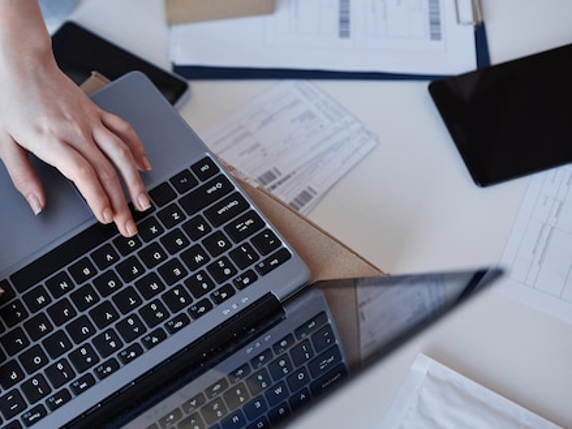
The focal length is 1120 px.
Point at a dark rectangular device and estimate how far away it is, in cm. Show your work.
Position in the image: (108, 61)
Opposite edges: (52, 39), (186, 90)
Span in the image = √((186 - 52)² + (90 - 39)²) = 143 px
Physical span ≈ 11.9 cm
Depth = focal length · physical span / span in the image = 1120 · 11.9 / 143 = 93.2 cm
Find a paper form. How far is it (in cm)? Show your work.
Position in the image: (292, 142)
Opposite edges: (202, 136), (374, 146)
Span in the image = √((374 - 202)² + (146 - 136)²) = 172 px
Physical span ≈ 13.5 cm
Depth = focal length · physical span / span in the image = 1120 · 13.5 / 172 = 87.9 cm
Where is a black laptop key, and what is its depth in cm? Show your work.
Position in the image: (61, 256)
Opposite edges: (14, 284), (112, 226)
Span in the image = √((112 - 14)² + (284 - 226)²) = 114 px
Physical span ≈ 7.7 cm
Depth = focal length · physical span / span in the image = 1120 · 7.7 / 114 = 75.6 cm
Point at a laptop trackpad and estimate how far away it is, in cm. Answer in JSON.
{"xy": [9, 213], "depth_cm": 77.4}
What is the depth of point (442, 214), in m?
0.825
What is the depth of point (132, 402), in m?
0.700
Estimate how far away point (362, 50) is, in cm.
91.5
